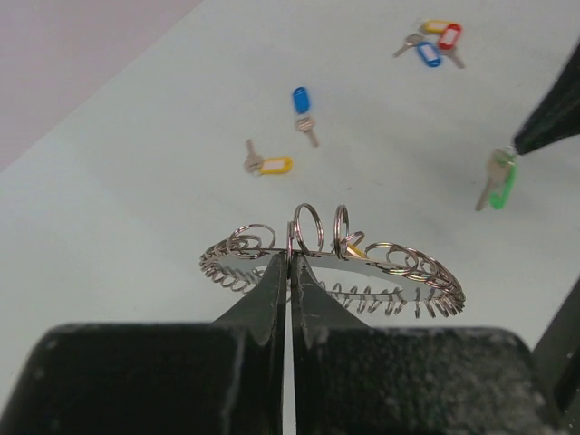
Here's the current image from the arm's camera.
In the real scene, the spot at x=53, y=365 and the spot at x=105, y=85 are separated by 67.8 centimeters, point to point.
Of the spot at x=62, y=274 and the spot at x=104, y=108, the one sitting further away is the spot at x=104, y=108.
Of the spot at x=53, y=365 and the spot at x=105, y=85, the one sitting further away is the spot at x=105, y=85.
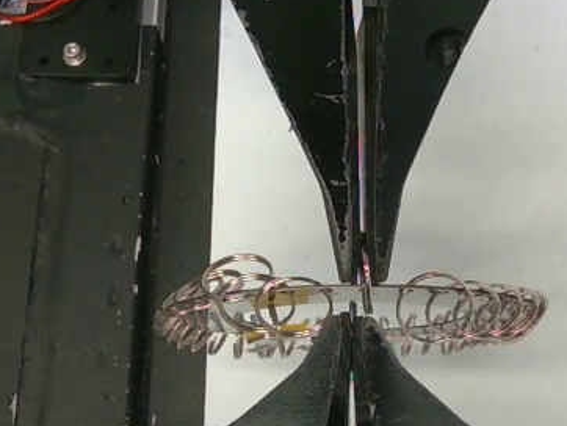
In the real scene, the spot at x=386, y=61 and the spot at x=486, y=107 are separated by 30.8 centimeters, point to point.
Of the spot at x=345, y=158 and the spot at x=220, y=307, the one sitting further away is the spot at x=220, y=307.
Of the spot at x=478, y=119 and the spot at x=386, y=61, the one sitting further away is the spot at x=478, y=119.
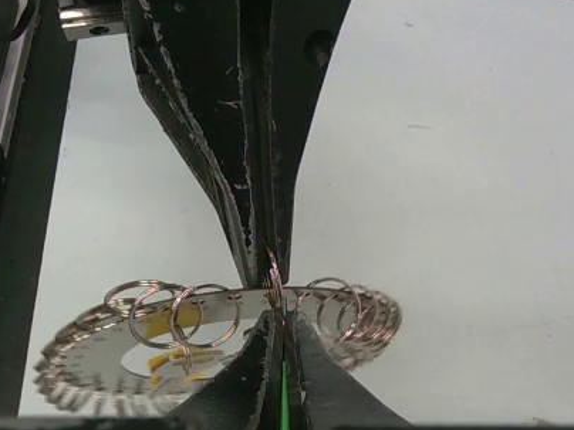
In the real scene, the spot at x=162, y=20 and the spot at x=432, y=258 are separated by 38.4 centimeters, point to point.
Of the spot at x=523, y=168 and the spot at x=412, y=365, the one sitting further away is the spot at x=523, y=168.
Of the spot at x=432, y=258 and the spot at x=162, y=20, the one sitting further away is the spot at x=432, y=258.
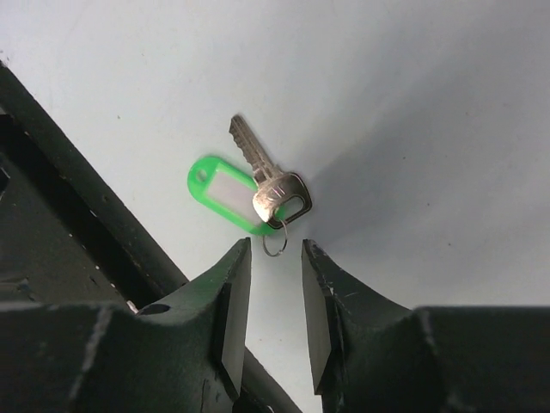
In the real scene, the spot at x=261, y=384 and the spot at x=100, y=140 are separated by 15.9 centimeters, point to point.
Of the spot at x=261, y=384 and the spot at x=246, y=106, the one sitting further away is the spot at x=261, y=384.
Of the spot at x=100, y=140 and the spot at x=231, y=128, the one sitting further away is the spot at x=100, y=140.
